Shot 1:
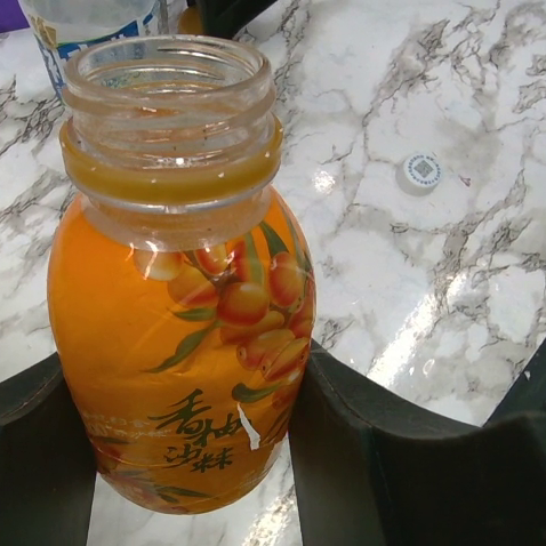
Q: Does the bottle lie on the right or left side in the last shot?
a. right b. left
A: b
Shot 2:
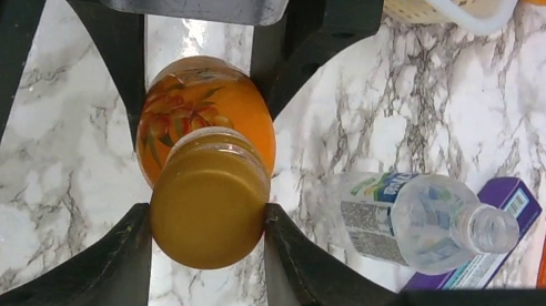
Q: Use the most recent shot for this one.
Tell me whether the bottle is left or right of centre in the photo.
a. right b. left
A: a
